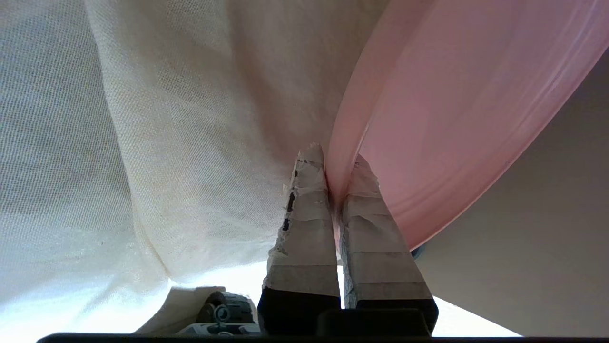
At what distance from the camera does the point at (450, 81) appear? 17.4 centimeters.
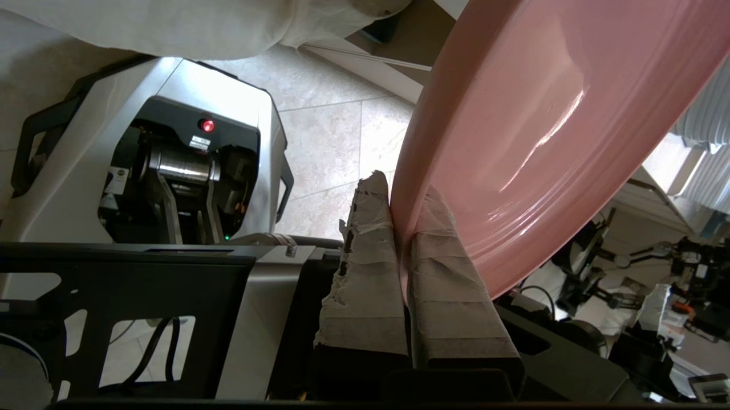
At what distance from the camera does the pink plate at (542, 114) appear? 18.3 centimeters.
